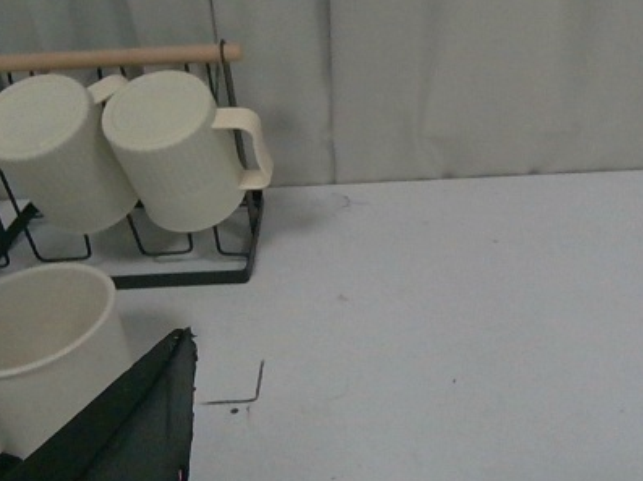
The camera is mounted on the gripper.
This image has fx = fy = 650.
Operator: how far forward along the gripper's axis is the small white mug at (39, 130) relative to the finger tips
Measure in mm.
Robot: 301 mm
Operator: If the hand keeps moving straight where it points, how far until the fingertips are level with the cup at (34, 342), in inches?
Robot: 9.0 in
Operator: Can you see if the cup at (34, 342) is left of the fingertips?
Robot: yep
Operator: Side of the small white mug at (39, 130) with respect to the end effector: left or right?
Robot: left
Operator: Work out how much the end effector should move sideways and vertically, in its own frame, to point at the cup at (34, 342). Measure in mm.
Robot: 229 mm left, then 221 mm down
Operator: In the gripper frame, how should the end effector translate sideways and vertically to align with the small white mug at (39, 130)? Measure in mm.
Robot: 229 mm left, then 106 mm down
